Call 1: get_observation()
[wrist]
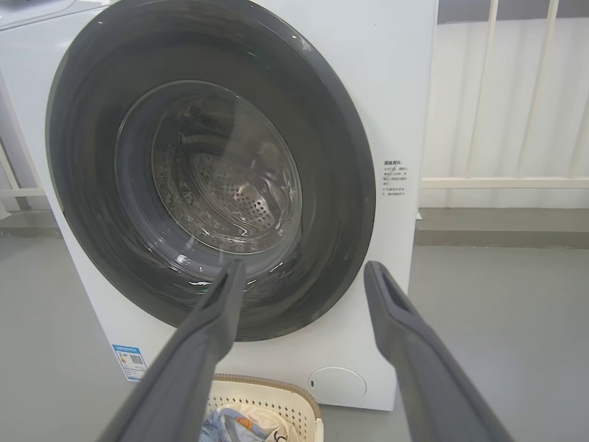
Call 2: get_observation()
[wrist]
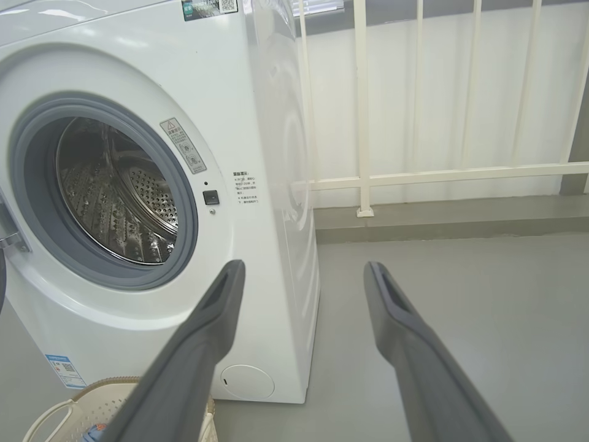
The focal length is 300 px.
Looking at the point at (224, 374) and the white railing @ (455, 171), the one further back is the white railing @ (455, 171).
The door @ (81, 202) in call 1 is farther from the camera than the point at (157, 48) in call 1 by 11 centimetres.
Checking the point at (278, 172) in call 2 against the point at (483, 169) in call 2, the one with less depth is the point at (278, 172) in call 2.
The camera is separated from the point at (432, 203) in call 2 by 135 centimetres.
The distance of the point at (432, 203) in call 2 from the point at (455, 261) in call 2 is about 39 centimetres.
